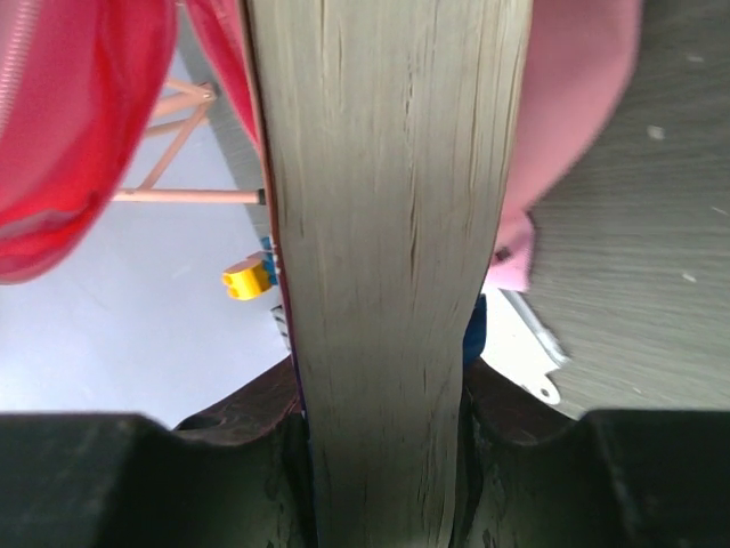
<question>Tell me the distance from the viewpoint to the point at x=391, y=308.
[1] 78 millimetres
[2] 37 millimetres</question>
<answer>1</answer>
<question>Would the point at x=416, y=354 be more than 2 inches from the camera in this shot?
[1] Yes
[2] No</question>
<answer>1</answer>
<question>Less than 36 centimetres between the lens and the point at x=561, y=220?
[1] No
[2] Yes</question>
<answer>2</answer>
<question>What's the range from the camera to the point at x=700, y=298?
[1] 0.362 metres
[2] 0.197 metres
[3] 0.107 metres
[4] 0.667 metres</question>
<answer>2</answer>
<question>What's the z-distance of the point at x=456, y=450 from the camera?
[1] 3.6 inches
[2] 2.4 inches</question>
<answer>1</answer>
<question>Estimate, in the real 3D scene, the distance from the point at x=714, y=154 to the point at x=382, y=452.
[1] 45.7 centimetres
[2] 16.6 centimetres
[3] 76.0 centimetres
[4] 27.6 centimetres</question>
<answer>2</answer>
